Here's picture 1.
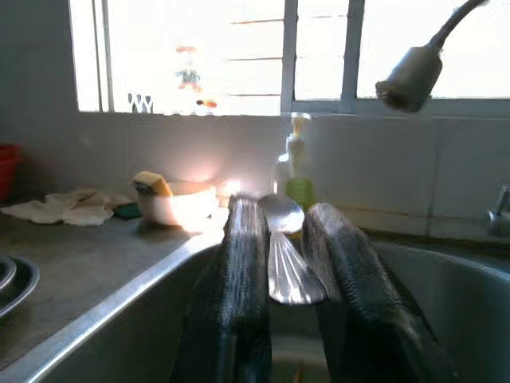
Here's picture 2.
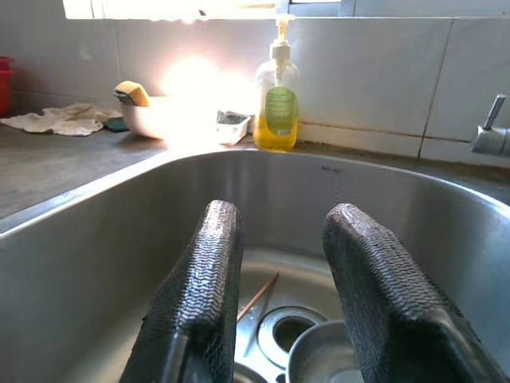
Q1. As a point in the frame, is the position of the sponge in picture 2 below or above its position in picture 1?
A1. Above.

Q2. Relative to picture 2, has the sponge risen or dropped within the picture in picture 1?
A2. Dropped.

